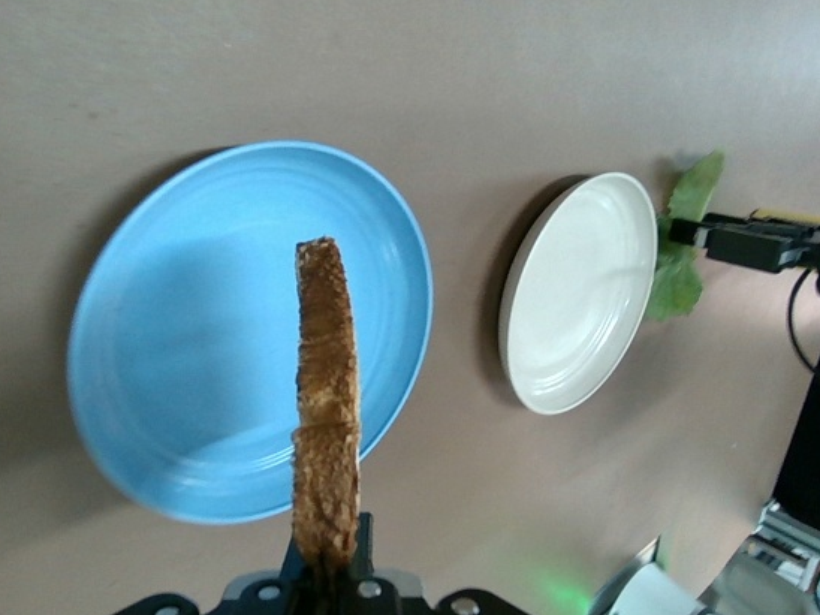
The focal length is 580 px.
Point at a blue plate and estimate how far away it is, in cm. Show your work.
Location: (181, 352)
Edge pixels: (86, 442), (412, 217)
Apparent size = √((412 − 86)² + (442 − 217)²) = 396 px
Physical size ≈ 19.9 cm
Distance from the camera = focal length × physical size ÷ apparent size = 580 × 19.9 ÷ 396 = 29.1 cm
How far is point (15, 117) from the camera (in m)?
0.22
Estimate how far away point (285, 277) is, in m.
0.31
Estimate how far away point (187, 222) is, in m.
0.26
